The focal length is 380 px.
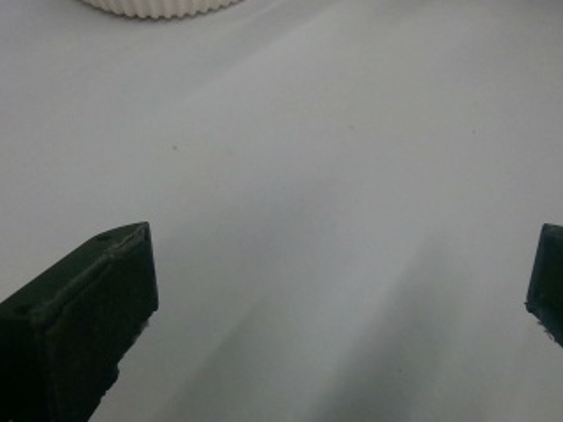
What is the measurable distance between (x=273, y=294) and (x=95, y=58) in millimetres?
163

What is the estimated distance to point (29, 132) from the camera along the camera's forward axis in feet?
0.583

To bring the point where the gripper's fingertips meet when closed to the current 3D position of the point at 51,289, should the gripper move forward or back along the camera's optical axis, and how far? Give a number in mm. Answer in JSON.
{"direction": "back", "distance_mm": 48}

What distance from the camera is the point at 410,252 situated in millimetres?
149

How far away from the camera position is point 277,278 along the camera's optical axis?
5.54 inches

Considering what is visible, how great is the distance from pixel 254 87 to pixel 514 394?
0.577ft

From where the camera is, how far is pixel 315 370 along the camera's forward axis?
0.123 metres

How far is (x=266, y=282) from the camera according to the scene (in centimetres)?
14.0

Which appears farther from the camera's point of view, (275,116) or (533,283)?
(275,116)

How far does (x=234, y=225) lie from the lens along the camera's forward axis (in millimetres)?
153

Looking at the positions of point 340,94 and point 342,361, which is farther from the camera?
point 340,94

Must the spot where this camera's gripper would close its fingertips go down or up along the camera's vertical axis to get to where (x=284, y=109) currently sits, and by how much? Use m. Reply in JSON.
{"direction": "up", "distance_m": 0.059}

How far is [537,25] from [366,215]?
217 millimetres

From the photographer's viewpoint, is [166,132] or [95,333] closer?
[95,333]

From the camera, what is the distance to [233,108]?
192mm

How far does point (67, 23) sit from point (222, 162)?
0.141 m

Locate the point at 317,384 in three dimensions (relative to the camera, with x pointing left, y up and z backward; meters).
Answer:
(-0.012, -0.055, -0.120)

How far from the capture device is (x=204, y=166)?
170mm

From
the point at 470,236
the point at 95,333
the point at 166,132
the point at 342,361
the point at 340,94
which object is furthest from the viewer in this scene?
the point at 340,94

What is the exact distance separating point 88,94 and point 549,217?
0.224 metres

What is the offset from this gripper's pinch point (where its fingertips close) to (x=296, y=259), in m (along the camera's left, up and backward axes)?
(0.012, -0.011, -0.033)

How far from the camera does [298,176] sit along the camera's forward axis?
16.9 centimetres

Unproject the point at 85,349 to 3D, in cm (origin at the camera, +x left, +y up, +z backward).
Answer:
(3.3, -2.4, -6.7)

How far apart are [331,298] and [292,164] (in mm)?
65

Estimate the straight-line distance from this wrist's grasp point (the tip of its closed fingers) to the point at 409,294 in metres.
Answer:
0.046

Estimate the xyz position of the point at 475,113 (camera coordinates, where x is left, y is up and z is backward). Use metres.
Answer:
(-0.105, 0.053, -0.198)

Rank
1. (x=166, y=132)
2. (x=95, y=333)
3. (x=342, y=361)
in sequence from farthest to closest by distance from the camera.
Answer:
(x=166, y=132)
(x=342, y=361)
(x=95, y=333)
